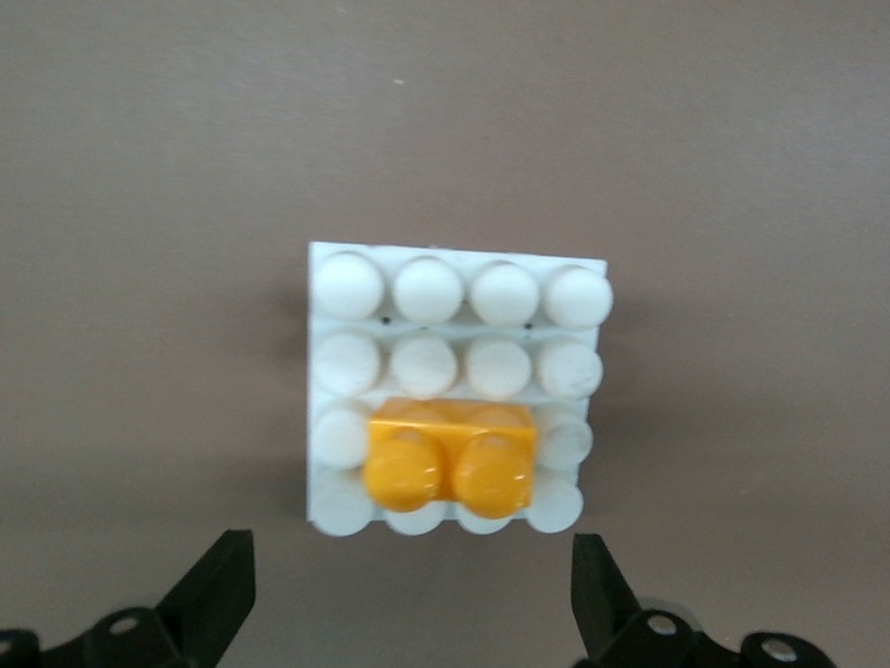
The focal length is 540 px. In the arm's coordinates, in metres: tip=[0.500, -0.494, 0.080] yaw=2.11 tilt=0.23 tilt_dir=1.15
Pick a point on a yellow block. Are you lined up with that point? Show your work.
Yellow block: pixel (440, 448)
Where the gripper would land: (409, 495)
Error right in the picture ≈ 0.013 m
Error up in the picture ≈ 0.012 m
Picture right, in the arm's axes = (cos(yaw), sin(yaw)) = (cos(2.11), sin(2.11)) = (-0.513, 0.858)
Picture up, in the arm's axes = (-sin(yaw), cos(yaw)) = (-0.858, -0.513)
Move = error right * picture right + error up * picture up = 0.013 * (-0.513, 0.858) + 0.012 * (-0.858, -0.513) = (-0.017, 0.005) m
Goal = tip + move = (0.500, -0.494) + (-0.017, 0.005) = (0.483, -0.489) m
Length of the move = sqrt((-0.017)^2 + 0.005^2) = 0.018 m
Lined up (within 0.02 m)? 0.018 < 0.02, so yes
